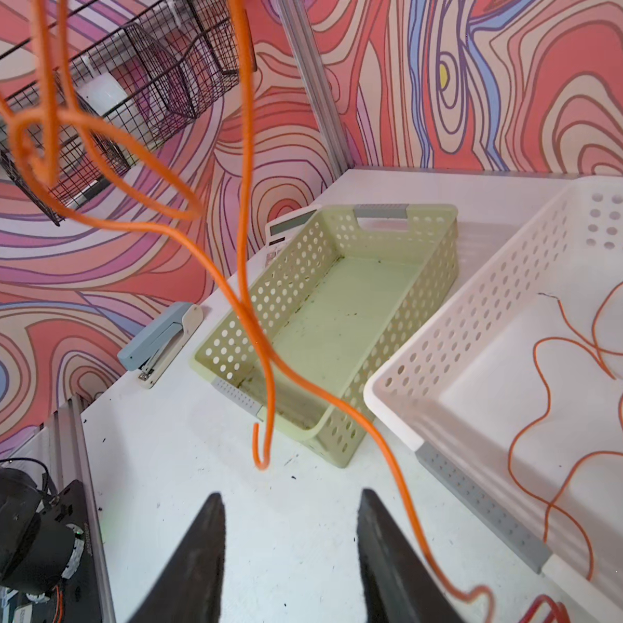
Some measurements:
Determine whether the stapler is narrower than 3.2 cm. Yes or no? no
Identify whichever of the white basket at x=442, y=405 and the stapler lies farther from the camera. the stapler
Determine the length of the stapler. 14.2 cm
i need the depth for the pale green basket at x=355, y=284 50.4 cm
